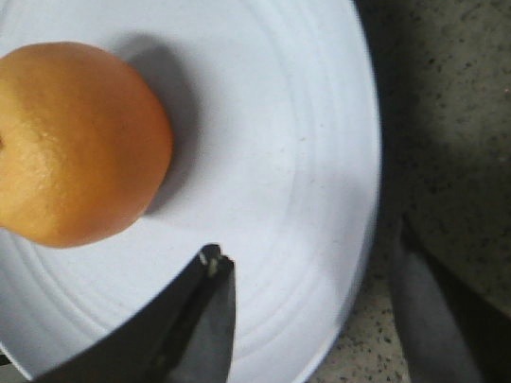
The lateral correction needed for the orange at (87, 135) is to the left.
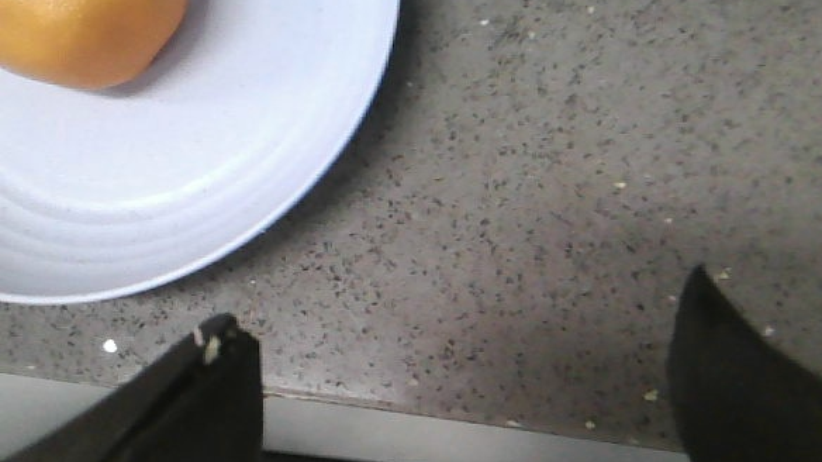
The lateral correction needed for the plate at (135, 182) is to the left.
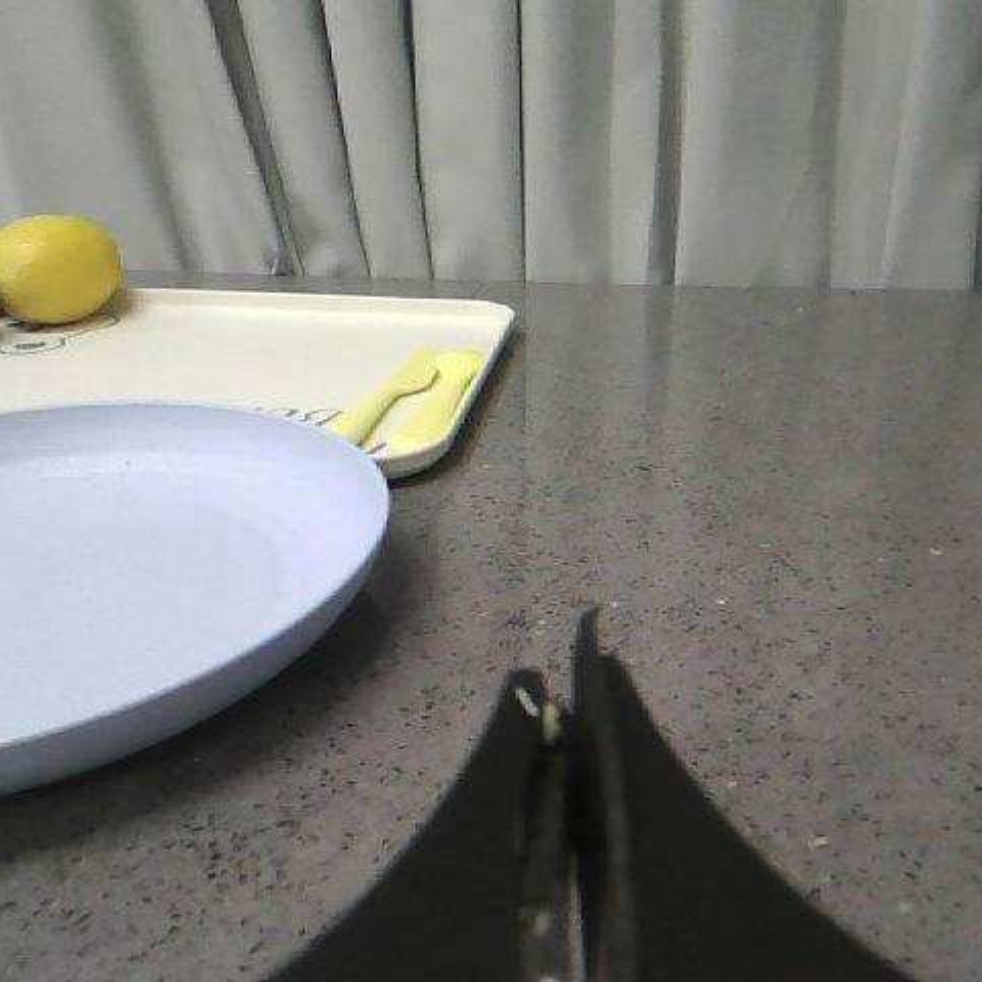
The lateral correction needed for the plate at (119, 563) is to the left.
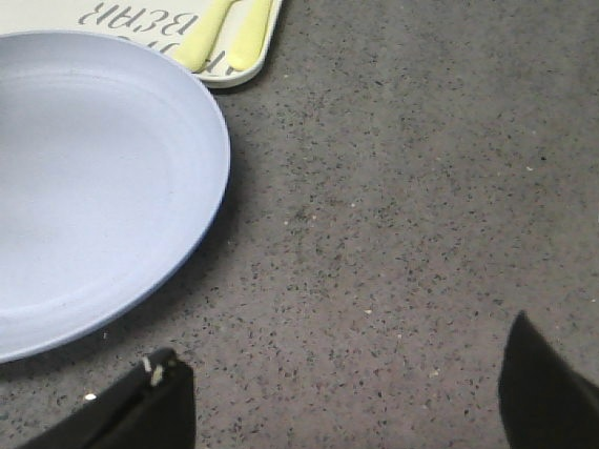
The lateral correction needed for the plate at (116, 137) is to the left.
